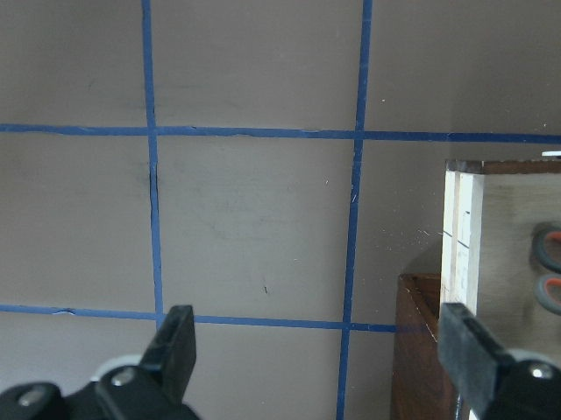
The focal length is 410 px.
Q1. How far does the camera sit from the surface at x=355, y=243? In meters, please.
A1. Roughly 0.488 m.

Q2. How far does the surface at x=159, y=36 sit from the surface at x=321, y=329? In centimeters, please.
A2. Roughly 39.4 cm.

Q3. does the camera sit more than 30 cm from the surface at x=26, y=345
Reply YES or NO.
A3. YES.

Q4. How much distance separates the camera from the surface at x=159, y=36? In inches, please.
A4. Roughly 17.8 in.

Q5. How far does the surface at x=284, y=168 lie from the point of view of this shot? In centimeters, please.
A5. Roughly 47.4 cm.

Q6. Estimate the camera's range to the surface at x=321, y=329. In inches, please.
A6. Roughly 20.2 in.

